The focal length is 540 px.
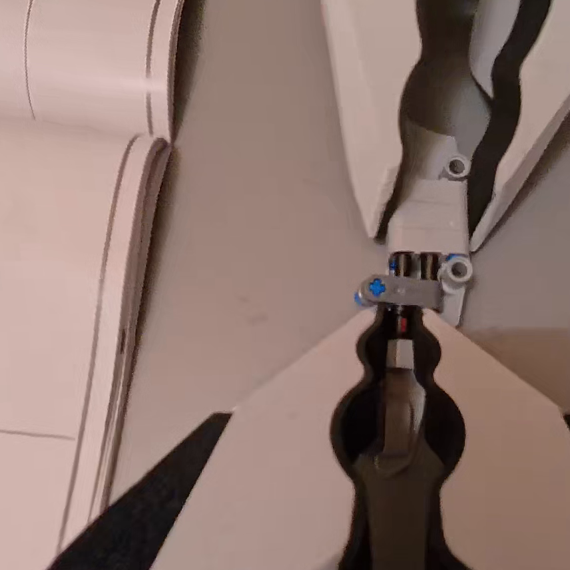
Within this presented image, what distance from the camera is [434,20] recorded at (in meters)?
0.194

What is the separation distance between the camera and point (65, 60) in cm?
18.9

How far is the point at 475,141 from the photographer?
0.176 m

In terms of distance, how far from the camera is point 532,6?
0.138 m

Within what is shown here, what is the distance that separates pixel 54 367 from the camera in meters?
0.161

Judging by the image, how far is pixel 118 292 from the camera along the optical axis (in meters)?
0.161

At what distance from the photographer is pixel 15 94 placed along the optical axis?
0.192 m
